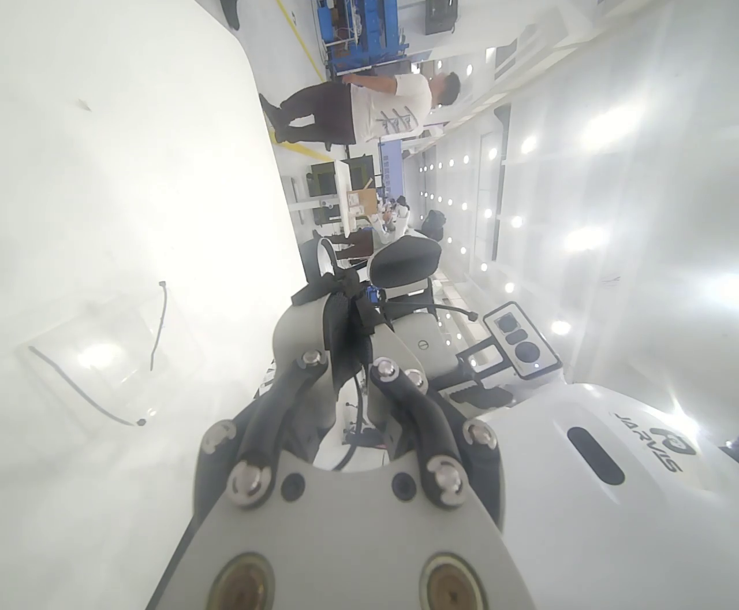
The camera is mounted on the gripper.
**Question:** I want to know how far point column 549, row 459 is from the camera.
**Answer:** 33 centimeters.

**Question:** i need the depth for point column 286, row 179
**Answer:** 263 centimeters.

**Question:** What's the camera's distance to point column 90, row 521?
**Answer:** 21 centimeters.

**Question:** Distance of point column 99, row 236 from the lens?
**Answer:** 24 centimeters.

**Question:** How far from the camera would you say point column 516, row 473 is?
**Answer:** 33 centimeters.

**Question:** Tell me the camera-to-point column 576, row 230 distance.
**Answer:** 349 centimeters.

